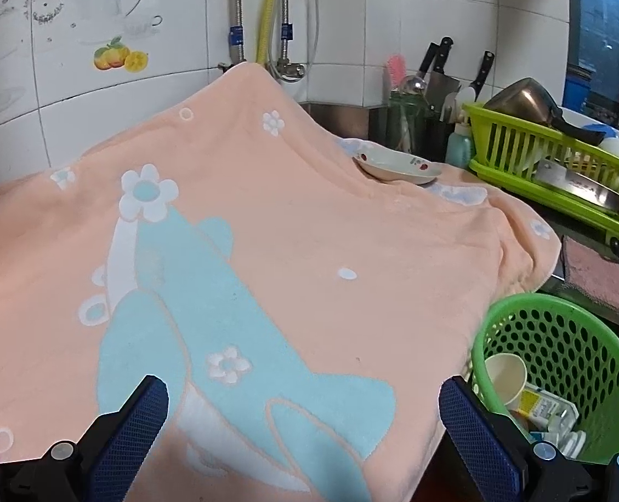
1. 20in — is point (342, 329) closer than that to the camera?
yes
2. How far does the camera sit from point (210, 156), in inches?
21.2
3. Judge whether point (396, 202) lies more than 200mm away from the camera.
yes
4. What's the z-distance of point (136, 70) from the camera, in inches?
17.4
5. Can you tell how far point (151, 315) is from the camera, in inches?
12.2
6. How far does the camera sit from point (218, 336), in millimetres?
289
